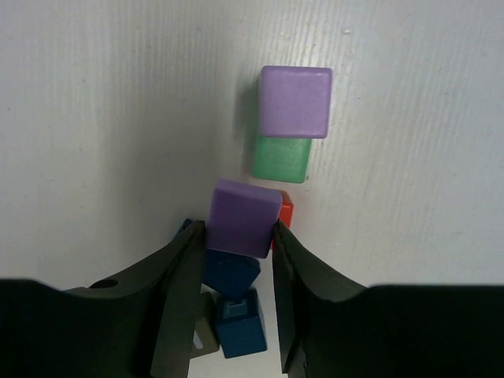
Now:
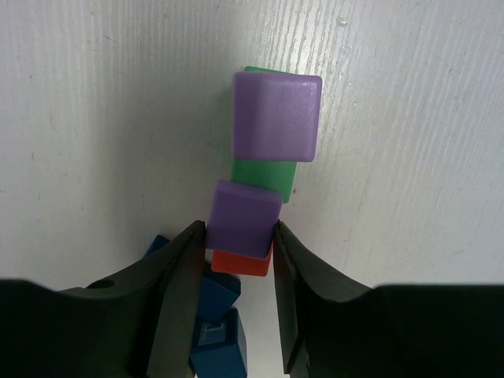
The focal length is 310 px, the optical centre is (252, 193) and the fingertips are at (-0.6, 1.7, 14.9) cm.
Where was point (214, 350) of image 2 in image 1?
[238, 321]
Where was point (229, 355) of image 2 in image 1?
[251, 327]
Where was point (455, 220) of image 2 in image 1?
[452, 204]
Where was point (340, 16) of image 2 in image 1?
[344, 26]
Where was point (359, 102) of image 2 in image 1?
[362, 98]
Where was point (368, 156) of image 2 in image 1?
[371, 145]
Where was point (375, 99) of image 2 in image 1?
[376, 95]
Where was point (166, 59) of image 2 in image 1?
[198, 65]
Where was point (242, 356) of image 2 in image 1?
[262, 329]
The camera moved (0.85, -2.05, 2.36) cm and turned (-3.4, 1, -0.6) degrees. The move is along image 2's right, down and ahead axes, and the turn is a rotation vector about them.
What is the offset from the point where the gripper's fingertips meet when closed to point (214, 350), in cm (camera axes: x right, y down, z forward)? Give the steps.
In image 1: (238, 321)
Lens distortion: small
With the camera's turn undone = (238, 321) rotated by (3.4, -1, 0.6) degrees = (232, 300)
Shift in y = 300 − 350 = -50 px
Pixels from centre = 300 − 193 = 107 px
Depth = (focal length × move down − pixels from centre × move ahead) / shift = (310 × (-2.05) − 107 × 2.36) / (-50) = (-635.5 − 252.52) / (-50) = -888.02 / (-50) = 17.8 cm
Right of the camera = (x − centre x) × depth / focal length = (214 − 252) × 17.8 / 310 = -2.2 cm
Down from the camera = (y − centre y) × depth / focal length = (350 − 193) × 17.8 / 310 = 9.0 cm
From the fingertips = (right, down, depth) − fingertips = (-2.2, 9.0, 17.8) − (-0.6, 1.7, 14.9) = (-1.6, 7.3, 2.9) cm
Between the fingers? no
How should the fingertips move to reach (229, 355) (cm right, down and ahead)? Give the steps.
In image 1: (251, 327)
Lens distortion: small
With the camera's turn undone = (251, 327) rotated by (3.4, -1, 0.6) degrees = (244, 306)
Shift in y = 306 − 355 = -49 px
Pixels from centre = 306 − 193 = 113 px
Depth = (focal length × move down − pixels from centre × move ahead) / shift = (310 × (-2.05) − 113 × 2.36) / (-49) = (-635.5 − 266.68) / (-49) = -902.18 / (-49) = 18.4 cm
Right of the camera = (x − centre x) × depth / focal length = (229 − 252) × 18.4 / 310 = -1.4 cm
Down from the camera = (y − centre y) × depth / focal length = (355 − 193) × 18.4 / 310 = 9.6 cm
From the fingertips = (right, down, depth) − fingertips = (-1.4, 9.6, 18.4) − (-0.6, 1.7, 14.9) = (-0.8, 7.9, 3.5) cm
Between the fingers? no
